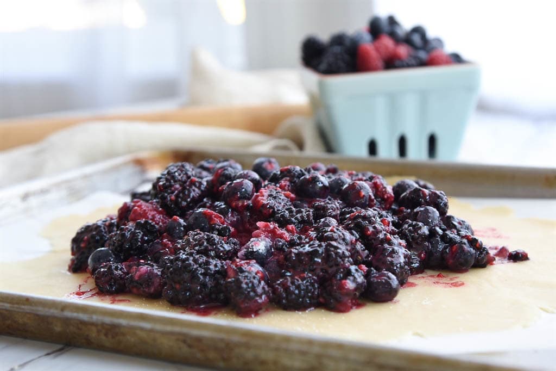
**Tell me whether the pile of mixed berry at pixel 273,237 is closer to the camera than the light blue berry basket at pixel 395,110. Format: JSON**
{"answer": true}

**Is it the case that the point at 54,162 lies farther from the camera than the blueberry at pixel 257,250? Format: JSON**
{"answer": true}

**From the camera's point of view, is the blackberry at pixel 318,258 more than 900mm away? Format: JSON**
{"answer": false}

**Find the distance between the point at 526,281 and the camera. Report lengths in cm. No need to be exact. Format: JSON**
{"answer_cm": 40}

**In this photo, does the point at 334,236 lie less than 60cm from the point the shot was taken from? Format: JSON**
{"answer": true}

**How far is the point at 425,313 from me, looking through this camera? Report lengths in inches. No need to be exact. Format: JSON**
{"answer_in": 14}

